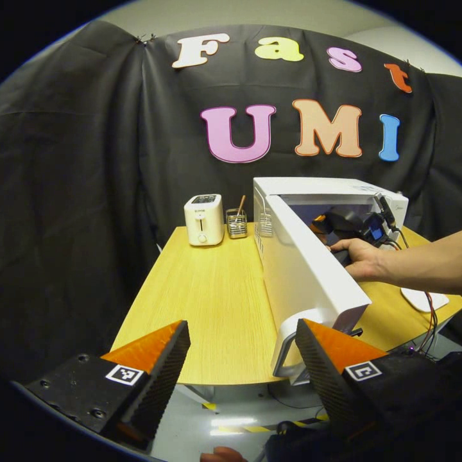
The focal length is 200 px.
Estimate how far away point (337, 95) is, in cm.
65.7
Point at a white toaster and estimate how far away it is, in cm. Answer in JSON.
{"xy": [204, 206], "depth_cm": 67.3}
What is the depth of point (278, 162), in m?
0.842
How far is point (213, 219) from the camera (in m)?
0.695
